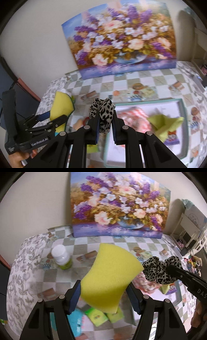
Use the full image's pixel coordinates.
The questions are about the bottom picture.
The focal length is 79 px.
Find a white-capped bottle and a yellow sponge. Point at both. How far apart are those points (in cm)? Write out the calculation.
White-capped bottle: pixel (62, 258), depth ≈ 22.9 cm
Yellow sponge: pixel (110, 275), depth ≈ 10.6 cm
Gap across the image ≈ 14.2 cm
Depth gap = 22.9 - 10.6 = 12.3 cm
Total distance = √(gap across the image² + depth gap²) = √(14.2² + 12.3²) = 18.8 cm
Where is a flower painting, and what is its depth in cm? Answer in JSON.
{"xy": [116, 210], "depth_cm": 32.6}
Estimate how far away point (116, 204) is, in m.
0.30
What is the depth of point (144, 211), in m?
0.33
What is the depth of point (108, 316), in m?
0.20
